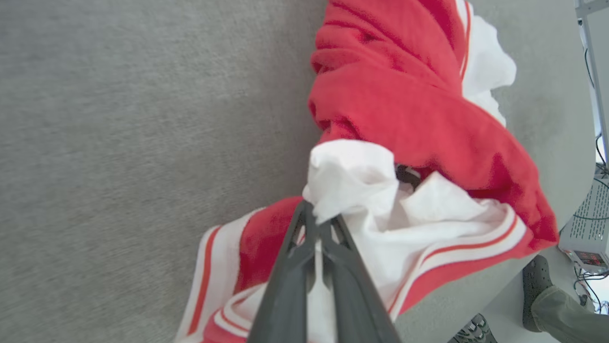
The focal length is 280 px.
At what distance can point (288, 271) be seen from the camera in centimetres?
7.0

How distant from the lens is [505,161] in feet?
0.39

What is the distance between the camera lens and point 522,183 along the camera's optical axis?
12.1 cm

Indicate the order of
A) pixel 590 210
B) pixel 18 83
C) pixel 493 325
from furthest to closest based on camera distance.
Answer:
pixel 590 210, pixel 493 325, pixel 18 83

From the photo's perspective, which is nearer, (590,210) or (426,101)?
(426,101)

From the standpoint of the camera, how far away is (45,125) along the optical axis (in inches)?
4.51

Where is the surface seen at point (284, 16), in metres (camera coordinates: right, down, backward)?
(-0.012, -0.089, -0.158)

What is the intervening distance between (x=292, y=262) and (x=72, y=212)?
0.10 m

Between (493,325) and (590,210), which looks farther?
(590,210)

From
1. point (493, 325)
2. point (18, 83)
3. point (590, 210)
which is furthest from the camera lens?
point (590, 210)

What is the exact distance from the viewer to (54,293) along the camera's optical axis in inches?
4.57

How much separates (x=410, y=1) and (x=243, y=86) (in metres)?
0.09

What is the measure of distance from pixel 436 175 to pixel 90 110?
0.15 m

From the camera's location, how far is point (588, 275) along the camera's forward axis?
1.13m

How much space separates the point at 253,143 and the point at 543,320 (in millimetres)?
1214

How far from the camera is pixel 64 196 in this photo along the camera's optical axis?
0.12 m

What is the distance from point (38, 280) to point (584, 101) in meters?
0.62

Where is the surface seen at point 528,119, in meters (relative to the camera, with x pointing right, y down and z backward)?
(0.246, -0.057, -0.286)

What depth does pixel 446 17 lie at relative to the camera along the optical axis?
14.1 cm

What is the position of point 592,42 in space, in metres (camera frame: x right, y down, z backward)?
(1.340, -0.600, -1.148)

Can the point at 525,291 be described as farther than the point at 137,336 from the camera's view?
Yes

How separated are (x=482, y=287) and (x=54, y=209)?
345 mm

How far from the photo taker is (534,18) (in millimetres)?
296
